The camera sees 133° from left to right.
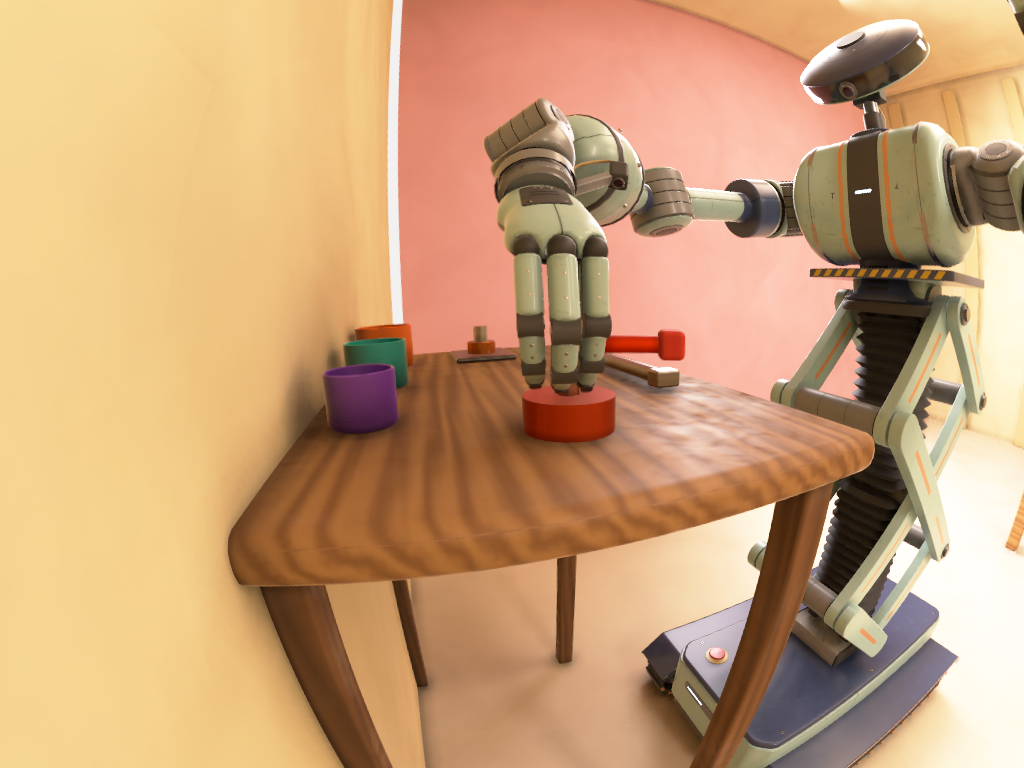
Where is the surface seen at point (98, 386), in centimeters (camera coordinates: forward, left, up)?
(8.7, 11.8, -0.1)

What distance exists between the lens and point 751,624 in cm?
31.3

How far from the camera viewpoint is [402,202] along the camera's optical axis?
180.8cm

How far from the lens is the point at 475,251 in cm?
192.2

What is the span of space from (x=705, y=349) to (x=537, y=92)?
63.61 inches

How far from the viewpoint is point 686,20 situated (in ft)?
6.223

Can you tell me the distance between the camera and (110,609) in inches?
2.91

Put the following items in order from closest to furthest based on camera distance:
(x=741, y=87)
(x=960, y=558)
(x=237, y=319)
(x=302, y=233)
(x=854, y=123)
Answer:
1. (x=237, y=319)
2. (x=302, y=233)
3. (x=960, y=558)
4. (x=741, y=87)
5. (x=854, y=123)

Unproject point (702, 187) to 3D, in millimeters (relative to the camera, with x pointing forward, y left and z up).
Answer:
(2110, -1045, 1078)

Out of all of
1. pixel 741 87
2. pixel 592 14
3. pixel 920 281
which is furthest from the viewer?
pixel 741 87

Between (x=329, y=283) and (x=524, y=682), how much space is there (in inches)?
37.74

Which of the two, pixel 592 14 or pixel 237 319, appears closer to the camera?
pixel 237 319

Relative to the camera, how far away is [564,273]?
0.239 metres

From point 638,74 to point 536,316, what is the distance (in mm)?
2426

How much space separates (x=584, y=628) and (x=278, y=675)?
3.552ft

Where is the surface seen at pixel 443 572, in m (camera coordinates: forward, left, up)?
(0.184, 0.031, -0.084)

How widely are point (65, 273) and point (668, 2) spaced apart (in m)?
3.026

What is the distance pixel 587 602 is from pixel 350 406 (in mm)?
1133

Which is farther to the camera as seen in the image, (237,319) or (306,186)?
(306,186)

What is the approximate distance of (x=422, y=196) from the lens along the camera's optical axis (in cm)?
182.2

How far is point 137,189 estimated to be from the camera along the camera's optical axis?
0.101 meters

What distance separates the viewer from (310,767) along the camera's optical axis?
0.556 ft

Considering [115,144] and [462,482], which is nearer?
[115,144]
